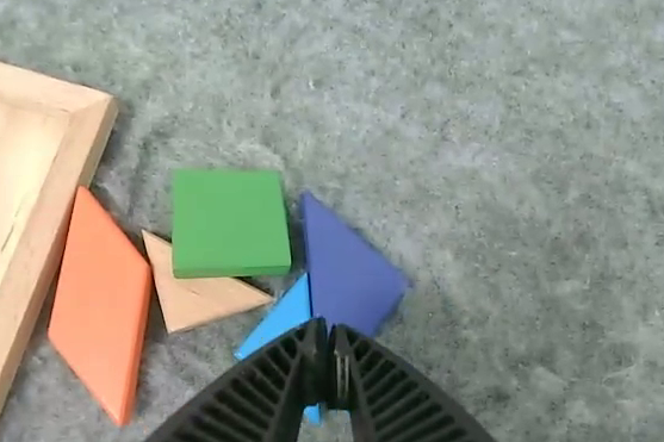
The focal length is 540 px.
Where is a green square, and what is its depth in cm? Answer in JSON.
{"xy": [230, 221], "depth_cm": 16.9}
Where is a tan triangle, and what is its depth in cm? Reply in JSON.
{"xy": [191, 302], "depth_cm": 16.7}
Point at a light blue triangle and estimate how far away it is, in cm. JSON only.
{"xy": [291, 311], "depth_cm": 17.0}
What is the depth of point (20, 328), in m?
0.156
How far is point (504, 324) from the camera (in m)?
0.188
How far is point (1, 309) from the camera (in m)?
0.156
